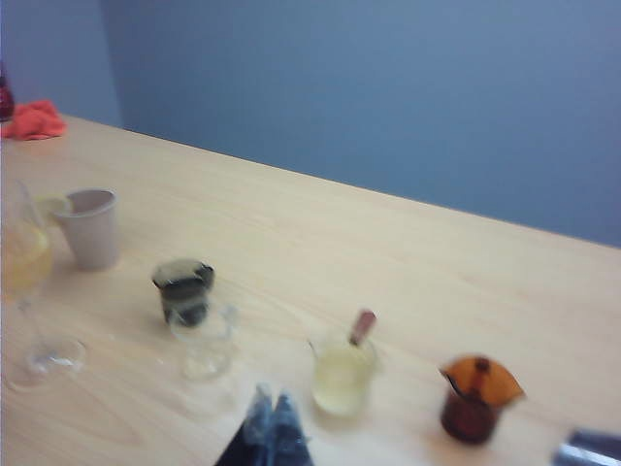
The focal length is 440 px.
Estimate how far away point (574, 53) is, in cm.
141.7
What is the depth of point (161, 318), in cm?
52.6
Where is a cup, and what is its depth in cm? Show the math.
Location: (89, 227)
Opposite edges: (84, 189), (88, 269)
Size in the image = sqrt((88 - 84)^2 + (269 - 189)^2) = 80 px
Real size: about 10.6 cm
Depth = focal length * real size / size in the image = 440 * 10.6 / 80 = 58.3 cm
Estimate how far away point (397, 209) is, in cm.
77.6
